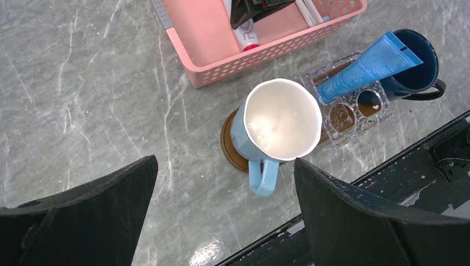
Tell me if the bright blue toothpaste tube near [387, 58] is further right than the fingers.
yes
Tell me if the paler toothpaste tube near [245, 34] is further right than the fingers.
yes
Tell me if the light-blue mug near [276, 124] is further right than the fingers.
yes
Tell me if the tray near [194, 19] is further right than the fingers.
no
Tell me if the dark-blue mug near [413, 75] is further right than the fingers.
yes
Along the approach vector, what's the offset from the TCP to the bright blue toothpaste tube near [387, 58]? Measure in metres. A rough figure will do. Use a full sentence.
Along where the gripper points, the separation between its tips and the bright blue toothpaste tube near [387, 58] is 0.14m.
